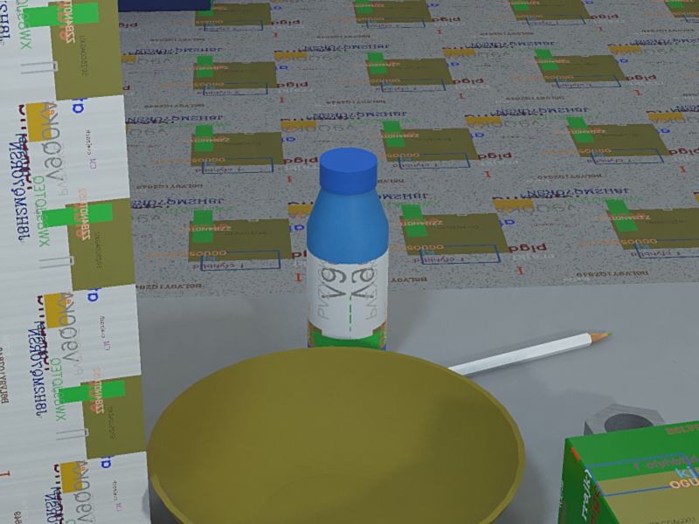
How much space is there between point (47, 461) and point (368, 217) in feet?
0.73

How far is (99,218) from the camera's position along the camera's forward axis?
648 millimetres

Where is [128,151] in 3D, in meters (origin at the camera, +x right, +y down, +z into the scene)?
(-0.398, -0.199, 2.924)

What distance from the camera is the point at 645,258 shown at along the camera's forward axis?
2.59 m

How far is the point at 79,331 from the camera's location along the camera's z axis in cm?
67.0

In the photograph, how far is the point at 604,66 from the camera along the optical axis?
3299 millimetres

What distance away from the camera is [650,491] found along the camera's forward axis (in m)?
0.66

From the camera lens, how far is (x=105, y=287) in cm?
66.3

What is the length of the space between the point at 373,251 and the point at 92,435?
0.20 m

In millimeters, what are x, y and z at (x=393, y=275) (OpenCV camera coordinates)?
(69, 21, 2532)

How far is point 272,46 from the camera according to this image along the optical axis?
3.38 metres

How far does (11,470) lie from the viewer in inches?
27.30

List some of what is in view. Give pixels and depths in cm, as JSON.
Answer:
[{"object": "bottle", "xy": [347, 254], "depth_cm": 83.3}]

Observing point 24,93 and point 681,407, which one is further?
point 681,407

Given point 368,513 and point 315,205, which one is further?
point 315,205

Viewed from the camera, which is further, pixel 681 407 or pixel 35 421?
pixel 681 407

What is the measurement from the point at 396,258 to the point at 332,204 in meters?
1.75

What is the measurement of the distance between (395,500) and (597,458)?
0.13 metres
